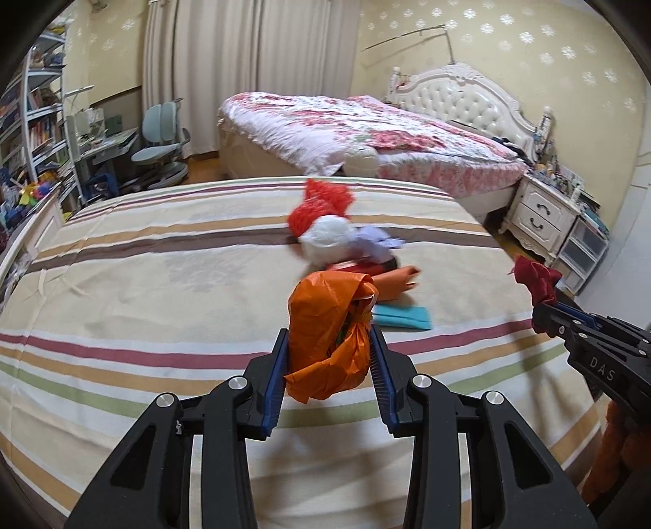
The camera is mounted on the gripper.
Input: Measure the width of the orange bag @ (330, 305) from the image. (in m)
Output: About 0.03 meters
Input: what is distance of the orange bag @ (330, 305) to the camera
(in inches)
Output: About 4 inches
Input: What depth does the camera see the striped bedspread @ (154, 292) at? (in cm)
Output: About 18 centimeters
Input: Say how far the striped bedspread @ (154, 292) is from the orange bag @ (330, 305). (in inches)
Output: About 7 inches
